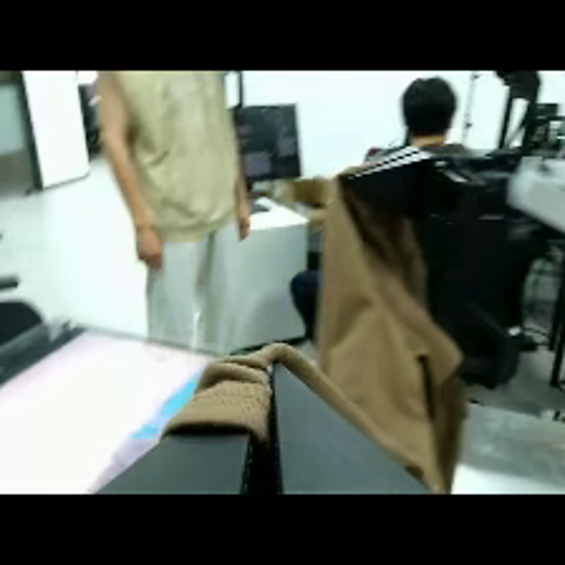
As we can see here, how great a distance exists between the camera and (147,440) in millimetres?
1116

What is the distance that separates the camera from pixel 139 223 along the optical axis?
1.739 m

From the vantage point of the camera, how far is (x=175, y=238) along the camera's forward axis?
6.194 feet

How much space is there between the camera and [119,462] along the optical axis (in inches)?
41.60

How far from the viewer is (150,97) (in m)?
1.658
